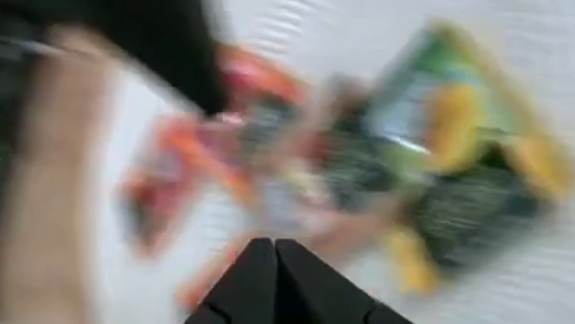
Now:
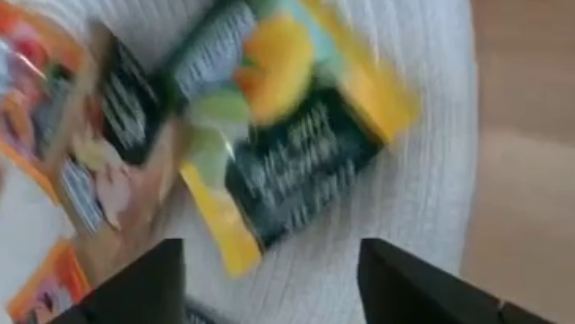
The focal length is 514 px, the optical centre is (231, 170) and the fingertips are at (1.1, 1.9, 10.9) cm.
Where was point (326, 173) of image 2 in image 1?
[498, 223]
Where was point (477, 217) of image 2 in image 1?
out of view
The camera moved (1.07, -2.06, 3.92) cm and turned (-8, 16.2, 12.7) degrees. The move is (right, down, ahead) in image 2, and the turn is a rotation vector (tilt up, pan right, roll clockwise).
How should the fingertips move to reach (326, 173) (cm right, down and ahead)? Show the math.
In image 1: (498, 223)
Lens distortion: small
Corrected for the turn = (498, 223) rotated by (8, -16.2, -12.7) degrees = (331, 110)
Shift in y = 110 - 173 = -63 px
Pixels from centre = 110 - 170 = -60 px
Depth = (focal length · move down - pixels from centre · move ahead) / shift = (514 · (-2.06) - (-60) · 3.92) / (-63) = (-1058.84 - (-235.2)) / (-63) = -823.64 / (-63) = 13.1 cm
Right of the camera = (x - centre x) · depth / focal length = (326 - 231) · 13.1 / 514 = 2.4 cm
Down from the camera = (y - centre y) · depth / focal length = (173 - 170) · 13.1 / 514 = 0.1 cm
Offset = (right, down, depth) - fingertips = (2.4, 0.1, 13.1) - (1.1, 1.9, 10.9) = (1.3, -1.8, 2.2) cm
Between the fingers? no
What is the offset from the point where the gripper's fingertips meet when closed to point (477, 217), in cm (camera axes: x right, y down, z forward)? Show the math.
In image 1: out of view, so can't triangulate
Estimated depth ≈ 11.9 cm
Right of the camera = (x - centre x) · depth / focal length = (477 - 231) · 11.9 / 514 = 5.7 cm
Down from the camera = (y - centre y) · depth / focal length = (217 - 170) · 11.9 / 514 = 1.1 cm
Offset = (right, down, depth) - fingertips = (5.7, 1.1, 11.9) - (1.1, 1.9, 10.9) = (4.6, -0.8, 1.0) cm
Between the fingers? maybe
